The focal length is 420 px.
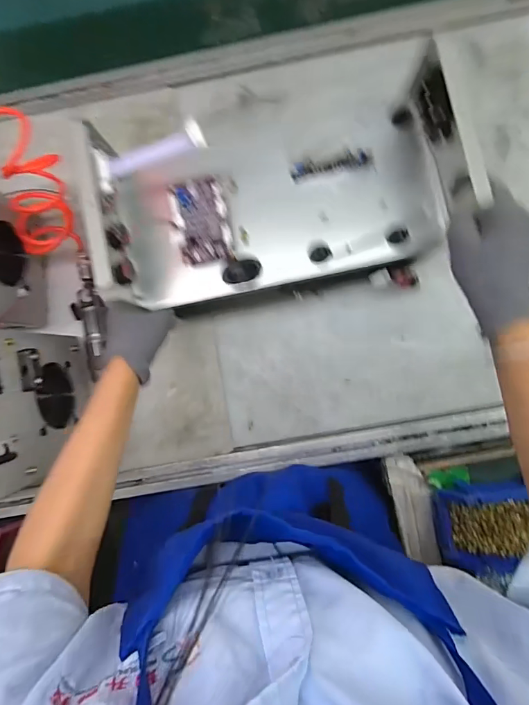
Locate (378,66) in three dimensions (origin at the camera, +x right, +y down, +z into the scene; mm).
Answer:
(175, -441, 623)

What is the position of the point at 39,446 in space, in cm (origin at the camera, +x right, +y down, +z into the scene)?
(-27.2, 11.1, 51.5)

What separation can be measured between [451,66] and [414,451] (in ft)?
1.969

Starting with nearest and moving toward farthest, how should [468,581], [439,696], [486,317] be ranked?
1. [439,696]
2. [468,581]
3. [486,317]

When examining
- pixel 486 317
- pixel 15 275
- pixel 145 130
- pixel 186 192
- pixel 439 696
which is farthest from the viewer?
pixel 145 130

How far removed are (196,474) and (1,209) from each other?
466mm

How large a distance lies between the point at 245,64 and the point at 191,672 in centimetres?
76.6

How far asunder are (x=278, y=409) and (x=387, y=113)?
425mm

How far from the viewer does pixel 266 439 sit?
0.657 meters

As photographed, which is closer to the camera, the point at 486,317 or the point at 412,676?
the point at 412,676

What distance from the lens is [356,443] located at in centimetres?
65.6

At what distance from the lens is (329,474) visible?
0.578 m

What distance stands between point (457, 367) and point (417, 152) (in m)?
0.312

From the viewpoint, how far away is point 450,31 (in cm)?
63.7

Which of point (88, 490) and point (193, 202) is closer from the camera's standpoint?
point (88, 490)

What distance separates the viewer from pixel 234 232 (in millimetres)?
483

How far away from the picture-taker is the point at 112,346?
45.4 cm

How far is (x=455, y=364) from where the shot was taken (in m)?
0.625

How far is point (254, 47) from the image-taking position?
0.662 meters

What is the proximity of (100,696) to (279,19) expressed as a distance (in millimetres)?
847

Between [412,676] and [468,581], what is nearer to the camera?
[412,676]

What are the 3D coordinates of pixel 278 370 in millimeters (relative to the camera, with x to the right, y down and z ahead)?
(21, 25, 658)

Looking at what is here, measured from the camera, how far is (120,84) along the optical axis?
675 millimetres
